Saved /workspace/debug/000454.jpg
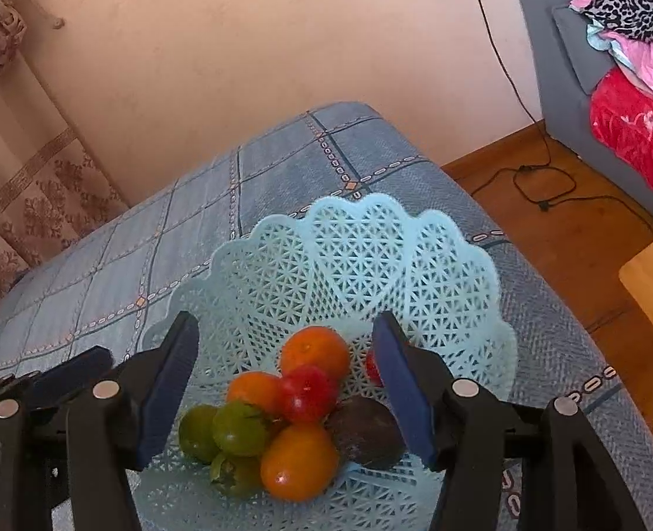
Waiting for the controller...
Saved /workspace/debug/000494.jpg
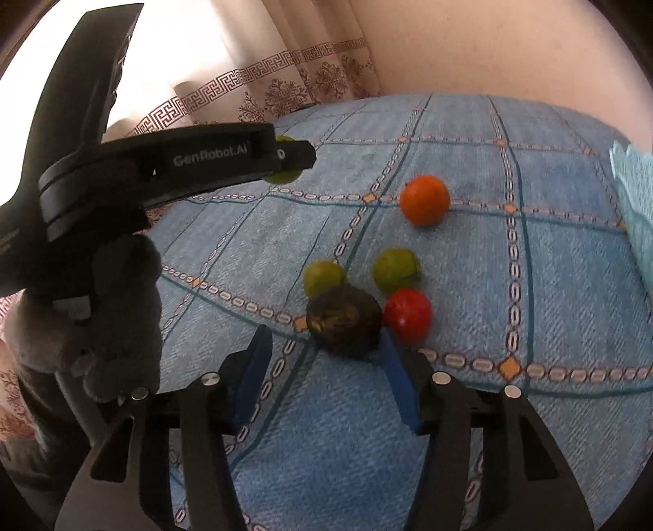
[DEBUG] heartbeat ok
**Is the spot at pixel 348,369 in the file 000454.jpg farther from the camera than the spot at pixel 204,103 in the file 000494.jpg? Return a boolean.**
False

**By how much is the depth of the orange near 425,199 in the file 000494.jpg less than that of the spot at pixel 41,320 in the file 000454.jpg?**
25.2 cm.

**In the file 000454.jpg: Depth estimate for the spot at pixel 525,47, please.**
About 107.5 cm.

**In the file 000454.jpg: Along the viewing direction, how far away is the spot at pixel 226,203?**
About 41.5 cm.

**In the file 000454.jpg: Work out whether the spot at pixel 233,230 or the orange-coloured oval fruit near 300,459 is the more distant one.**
The spot at pixel 233,230.

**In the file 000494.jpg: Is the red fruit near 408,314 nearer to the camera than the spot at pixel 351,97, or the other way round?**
The red fruit near 408,314.

